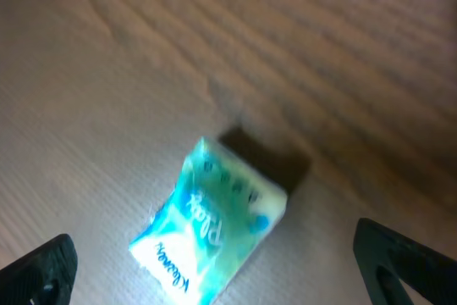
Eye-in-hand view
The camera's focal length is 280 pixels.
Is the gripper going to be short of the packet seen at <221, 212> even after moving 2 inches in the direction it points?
no

